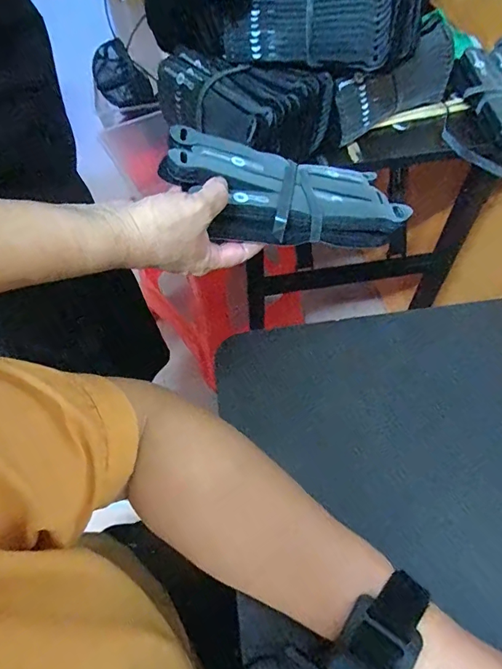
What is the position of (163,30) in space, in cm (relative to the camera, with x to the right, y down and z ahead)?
(-11.6, -40.4, 56.7)

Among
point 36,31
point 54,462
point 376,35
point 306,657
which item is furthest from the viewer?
point 376,35

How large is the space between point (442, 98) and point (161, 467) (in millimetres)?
623

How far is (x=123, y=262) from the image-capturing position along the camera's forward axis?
308 mm

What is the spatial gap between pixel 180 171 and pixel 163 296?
3.129 ft

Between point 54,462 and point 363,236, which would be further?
point 363,236

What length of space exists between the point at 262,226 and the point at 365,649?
11.99 inches

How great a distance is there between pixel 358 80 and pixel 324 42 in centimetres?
6.7

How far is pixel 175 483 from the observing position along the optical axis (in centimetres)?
28.7

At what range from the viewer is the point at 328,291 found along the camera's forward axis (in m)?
0.77

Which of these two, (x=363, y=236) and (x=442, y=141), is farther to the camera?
(x=442, y=141)

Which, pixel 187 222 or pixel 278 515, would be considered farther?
pixel 187 222

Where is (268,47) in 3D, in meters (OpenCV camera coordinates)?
(0.020, -0.335, 0.497)

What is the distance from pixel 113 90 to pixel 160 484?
4.115 ft

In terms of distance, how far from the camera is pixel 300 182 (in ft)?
1.30

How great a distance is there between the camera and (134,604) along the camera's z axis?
25.7 cm

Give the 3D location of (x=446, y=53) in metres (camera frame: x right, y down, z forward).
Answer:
(0.255, -0.366, 0.556)

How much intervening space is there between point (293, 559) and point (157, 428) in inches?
4.81

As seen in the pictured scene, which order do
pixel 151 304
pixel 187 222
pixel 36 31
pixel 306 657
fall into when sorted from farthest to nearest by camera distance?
pixel 151 304 > pixel 36 31 > pixel 187 222 > pixel 306 657

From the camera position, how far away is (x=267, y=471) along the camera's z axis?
11.44 inches

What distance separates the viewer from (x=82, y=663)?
0.20 meters

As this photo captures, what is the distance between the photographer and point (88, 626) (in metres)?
0.22

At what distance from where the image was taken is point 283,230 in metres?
0.38
